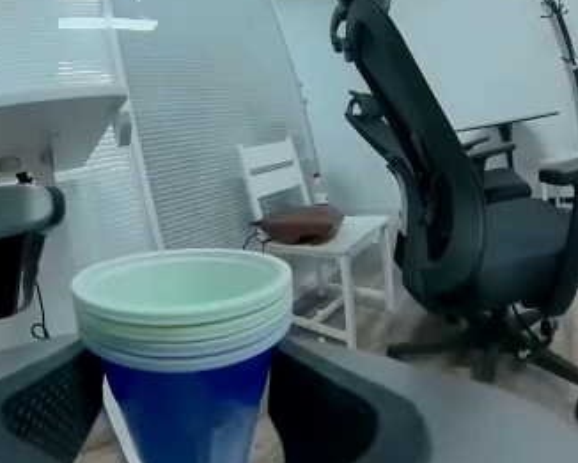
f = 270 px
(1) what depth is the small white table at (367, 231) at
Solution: It's roughly 106.9 centimeters from the lens.
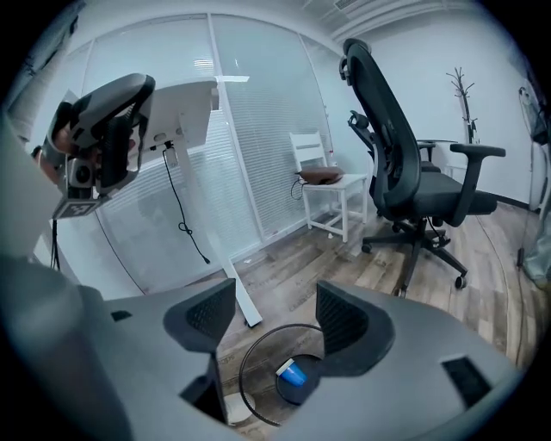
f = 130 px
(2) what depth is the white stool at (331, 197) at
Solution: It's roughly 152.2 centimeters from the lens.
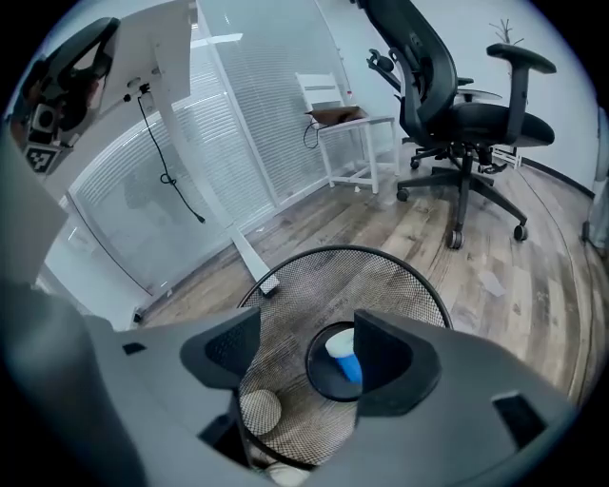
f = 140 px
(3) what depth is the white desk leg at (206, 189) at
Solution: It's roughly 45.0 centimeters from the lens.
